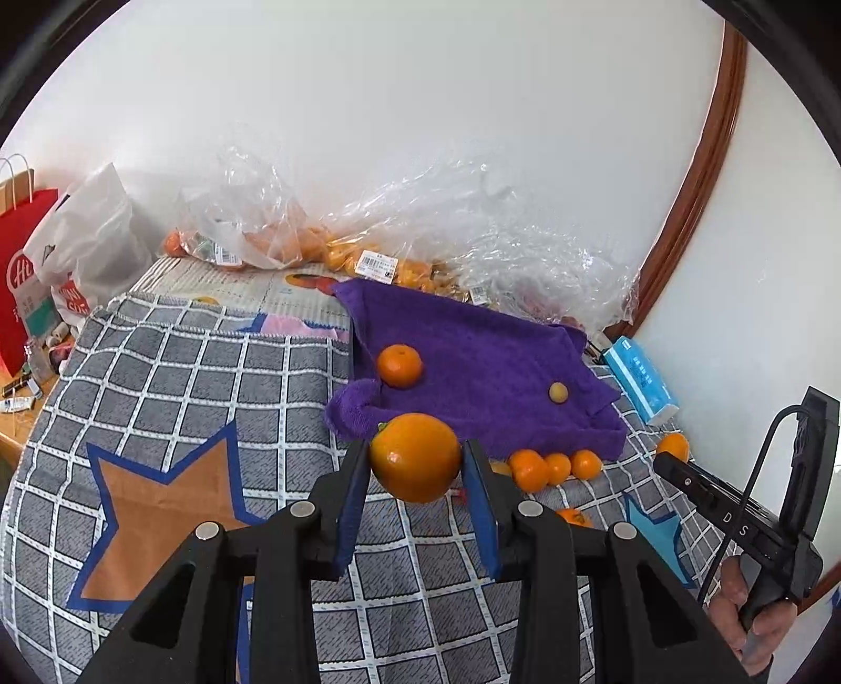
Q: distance between the orange at (416,454) and the purple towel at (492,366) in inches? Answer in a sentence.

A straight line from the orange at (416,454) to the purple towel at (492,366) would be 11.7 inches long.

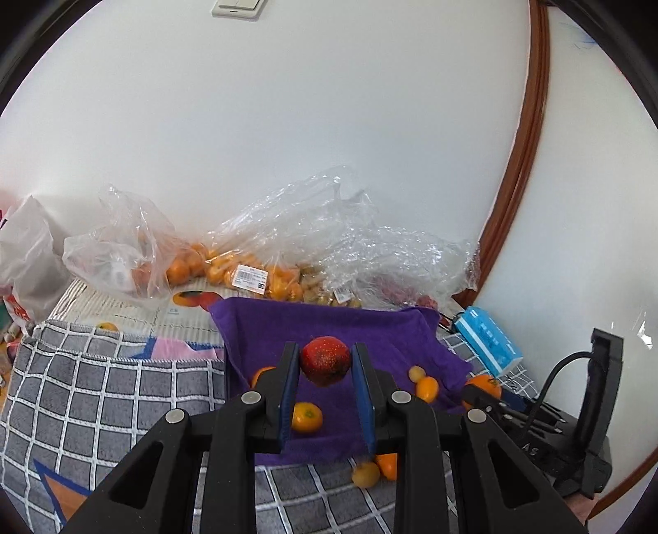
Q: distance between the red fruit at (325,360) and the purple towel at (254,327) in inches? Answer in a sentence.

A straight line from the red fruit at (325,360) to the purple towel at (254,327) would be 9.0 inches long.

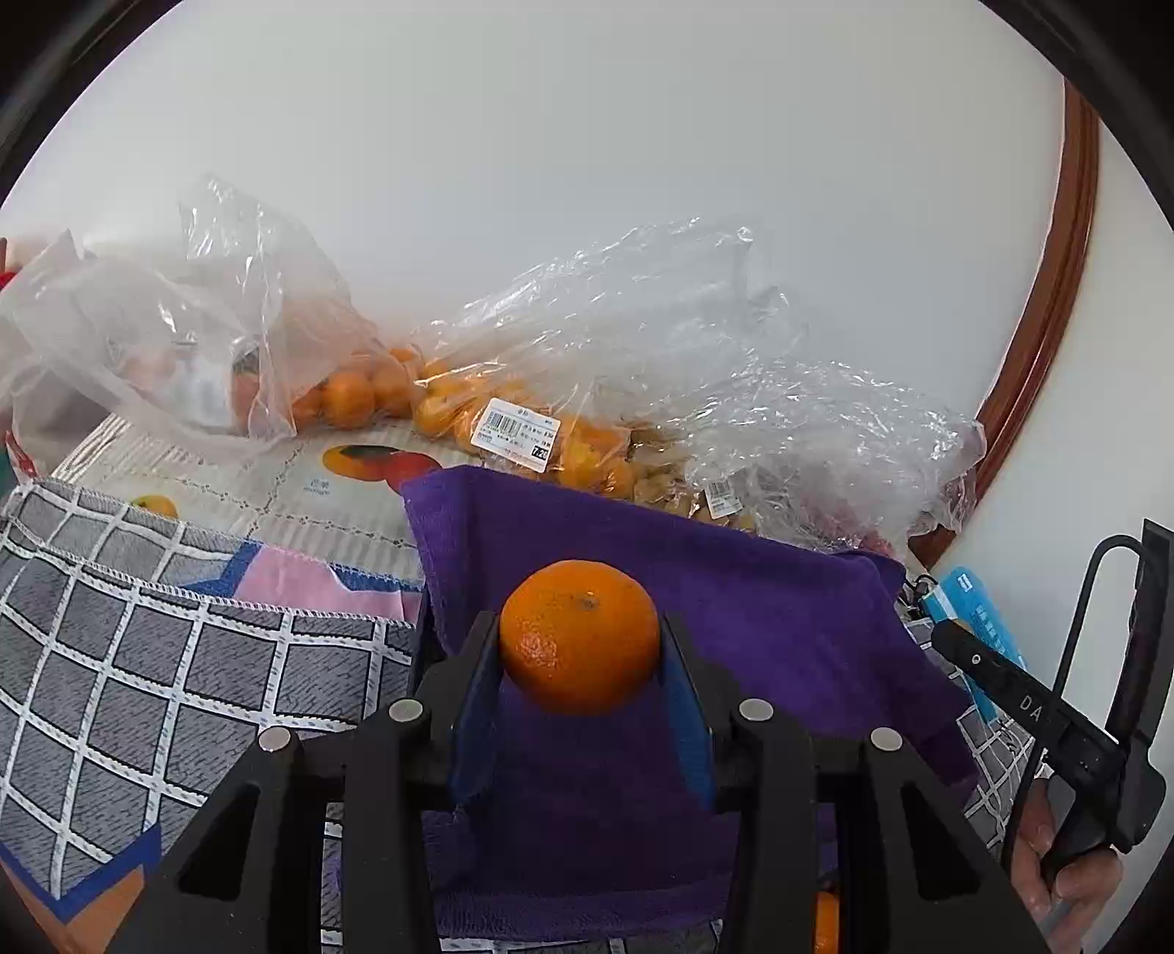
Q: distance between the dimpled skin at (580,627) and the purple terry towel at (593,836) in inches? Answer in a sentence.

A straight line from the dimpled skin at (580,627) to the purple terry towel at (593,836) would be 3.9 inches long.

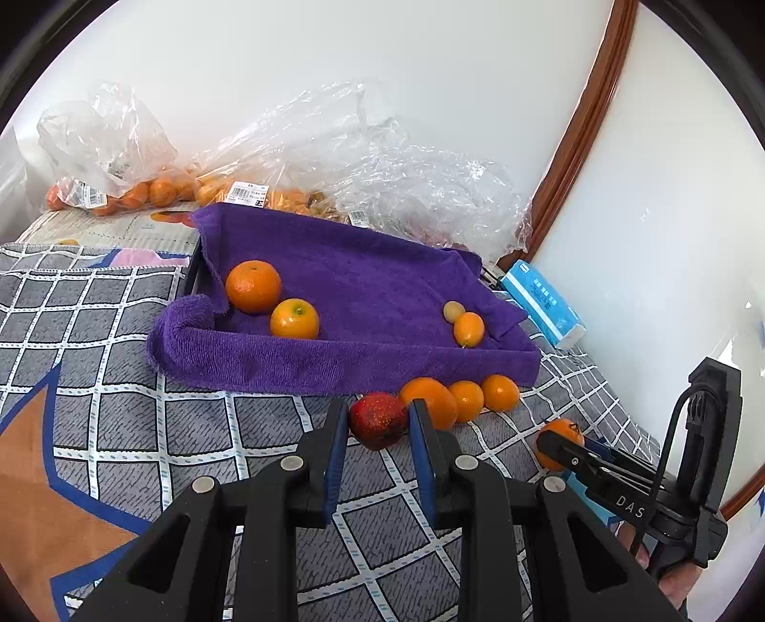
Q: distance between the purple towel at (378,292) and the red fruit at (378,419) in inches? Answer in a sentence.

A straight line from the purple towel at (378,292) to the red fruit at (378,419) would be 8.2 inches long.

